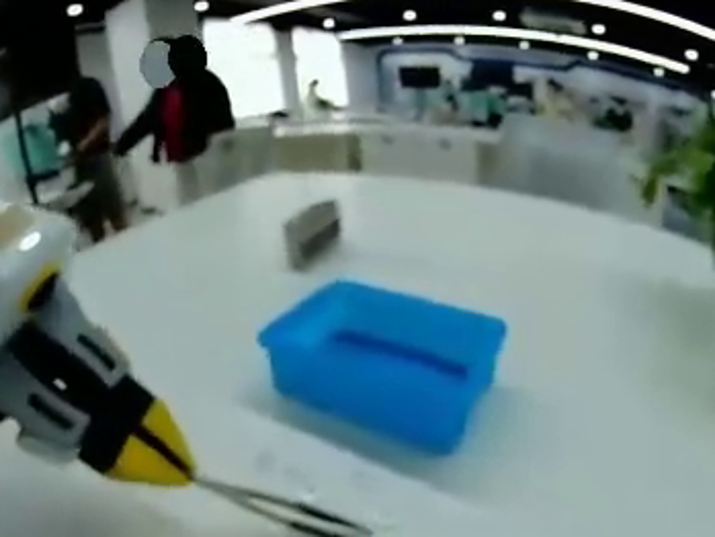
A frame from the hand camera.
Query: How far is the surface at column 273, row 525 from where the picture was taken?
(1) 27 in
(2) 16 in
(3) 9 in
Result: 3
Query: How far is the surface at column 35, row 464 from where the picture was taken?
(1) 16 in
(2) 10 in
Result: 2
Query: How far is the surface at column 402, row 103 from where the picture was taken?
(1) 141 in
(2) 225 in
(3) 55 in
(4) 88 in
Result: 2
